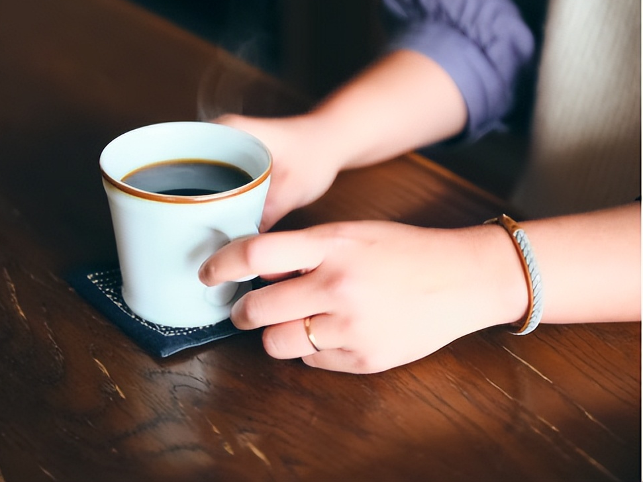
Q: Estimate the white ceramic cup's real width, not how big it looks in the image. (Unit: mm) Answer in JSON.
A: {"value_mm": 73}
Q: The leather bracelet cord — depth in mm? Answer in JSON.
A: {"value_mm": 679}
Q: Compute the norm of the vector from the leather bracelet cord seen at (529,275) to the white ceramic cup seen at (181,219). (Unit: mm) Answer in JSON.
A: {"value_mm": 176}
